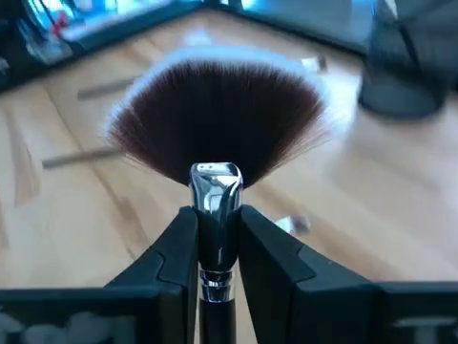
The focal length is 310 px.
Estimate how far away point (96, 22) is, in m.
0.624
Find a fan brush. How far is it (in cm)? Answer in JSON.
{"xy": [215, 118], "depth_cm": 10.8}
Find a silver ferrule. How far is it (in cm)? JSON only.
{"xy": [217, 181], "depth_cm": 9.5}
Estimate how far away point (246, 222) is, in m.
0.091
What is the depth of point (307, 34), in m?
0.452
